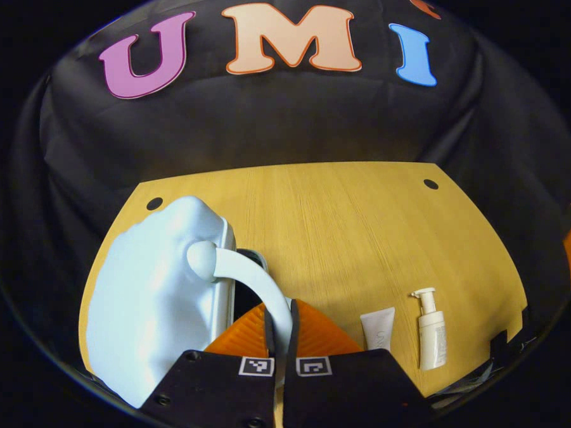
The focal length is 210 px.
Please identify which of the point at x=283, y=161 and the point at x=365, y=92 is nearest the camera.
The point at x=365, y=92, by the look of it.

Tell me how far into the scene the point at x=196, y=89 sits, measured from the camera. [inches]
Maybe 15.4 inches.

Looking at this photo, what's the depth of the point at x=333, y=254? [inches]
I'd estimate 14.8 inches.

